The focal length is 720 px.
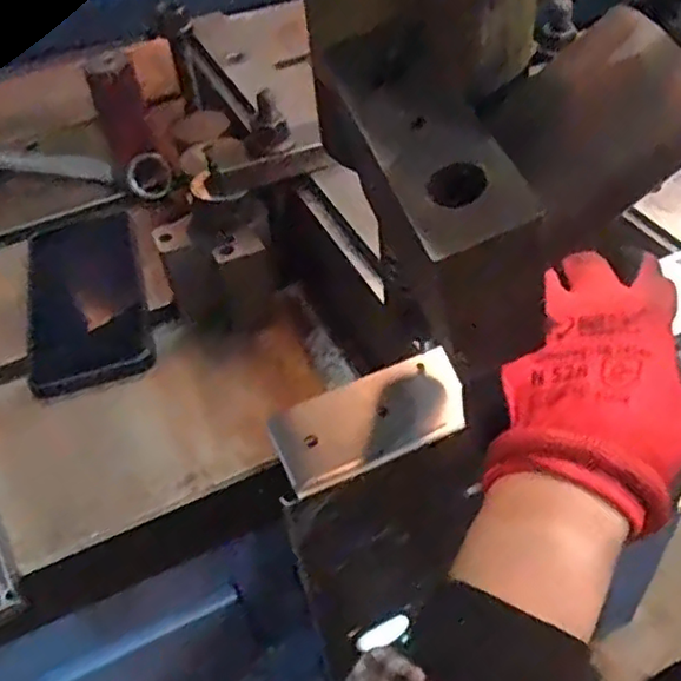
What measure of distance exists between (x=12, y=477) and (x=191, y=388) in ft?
0.373

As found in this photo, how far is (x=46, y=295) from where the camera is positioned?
0.516m

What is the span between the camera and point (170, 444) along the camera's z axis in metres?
0.426

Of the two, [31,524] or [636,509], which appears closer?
[636,509]

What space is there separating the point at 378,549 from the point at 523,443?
0.109 m

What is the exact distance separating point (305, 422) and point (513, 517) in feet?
0.328

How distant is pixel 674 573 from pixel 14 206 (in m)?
0.995

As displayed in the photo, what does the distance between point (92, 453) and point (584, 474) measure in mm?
286

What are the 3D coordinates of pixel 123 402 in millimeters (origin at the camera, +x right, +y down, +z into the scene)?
(-136, 39, 452)

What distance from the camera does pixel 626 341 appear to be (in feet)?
0.931

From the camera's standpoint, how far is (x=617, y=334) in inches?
11.26

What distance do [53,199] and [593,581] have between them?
52.9cm

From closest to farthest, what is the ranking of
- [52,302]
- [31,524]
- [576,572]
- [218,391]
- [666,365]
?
1. [576,572]
2. [666,365]
3. [31,524]
4. [218,391]
5. [52,302]

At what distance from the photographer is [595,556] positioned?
0.254 metres

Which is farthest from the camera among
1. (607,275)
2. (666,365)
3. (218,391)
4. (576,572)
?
(218,391)

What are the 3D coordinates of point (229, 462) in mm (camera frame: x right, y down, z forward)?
(-63, 69, 409)

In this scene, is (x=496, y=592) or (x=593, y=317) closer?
(x=496, y=592)

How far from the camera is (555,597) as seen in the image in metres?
0.247

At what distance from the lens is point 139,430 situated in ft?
1.431

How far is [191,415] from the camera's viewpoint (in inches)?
17.27

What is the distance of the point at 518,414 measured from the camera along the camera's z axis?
296mm

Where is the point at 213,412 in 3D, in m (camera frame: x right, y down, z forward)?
(-0.077, 0.044, 0.438)
